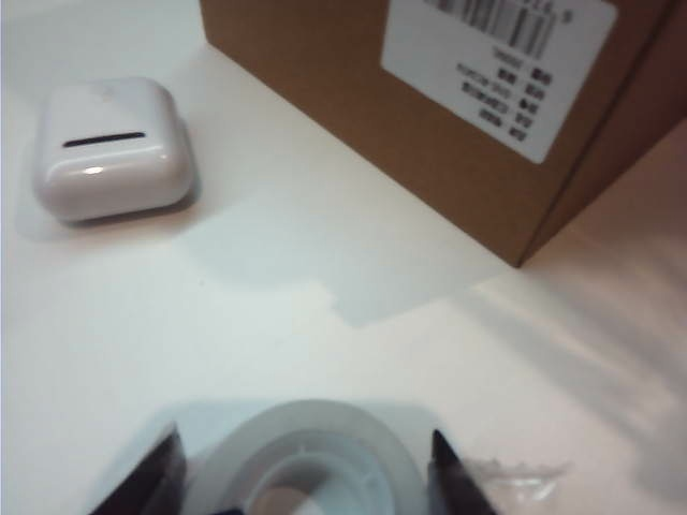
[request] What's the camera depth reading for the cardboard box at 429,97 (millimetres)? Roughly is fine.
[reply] The depth of the cardboard box at 429,97 is 138 millimeters.
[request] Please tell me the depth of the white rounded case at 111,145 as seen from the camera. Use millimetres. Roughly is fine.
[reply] Judging by eye, the white rounded case at 111,145 is 138 millimeters from the camera.
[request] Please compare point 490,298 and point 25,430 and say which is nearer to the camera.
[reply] Checking point 490,298 against point 25,430, the one with less depth is point 25,430.
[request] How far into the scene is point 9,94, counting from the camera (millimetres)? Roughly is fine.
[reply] Looking through the camera, point 9,94 is about 184 millimeters away.
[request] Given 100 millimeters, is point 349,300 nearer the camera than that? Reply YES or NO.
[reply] NO.
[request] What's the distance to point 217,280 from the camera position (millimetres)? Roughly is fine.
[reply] Measured from the camera, point 217,280 is 140 millimeters away.
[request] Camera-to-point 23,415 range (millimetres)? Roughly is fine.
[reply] Point 23,415 is at a depth of 112 millimeters.
